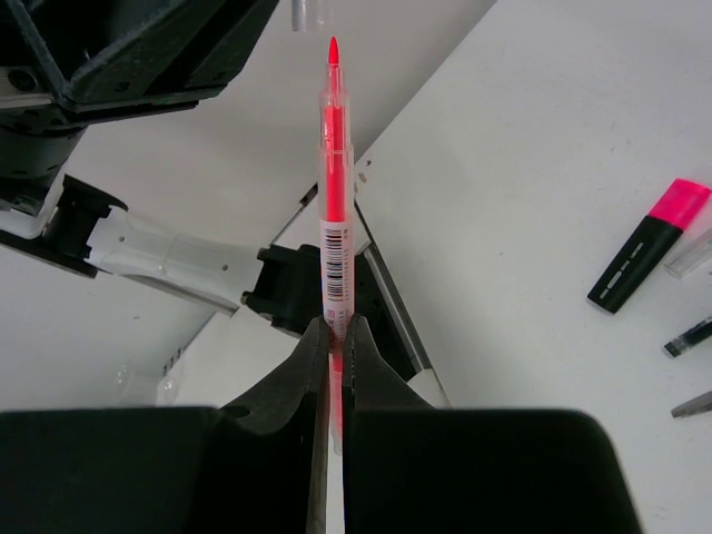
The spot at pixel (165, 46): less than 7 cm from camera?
No
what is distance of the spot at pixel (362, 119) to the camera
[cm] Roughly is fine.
68 cm
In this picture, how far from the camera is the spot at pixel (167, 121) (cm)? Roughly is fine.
62 cm
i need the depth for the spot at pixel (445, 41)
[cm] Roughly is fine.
63 cm
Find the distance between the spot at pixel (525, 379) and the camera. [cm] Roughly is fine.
35 cm
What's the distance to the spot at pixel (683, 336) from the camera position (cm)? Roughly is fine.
28 cm
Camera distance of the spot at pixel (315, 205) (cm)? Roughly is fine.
72 cm
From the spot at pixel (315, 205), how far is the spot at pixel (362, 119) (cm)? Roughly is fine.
15 cm
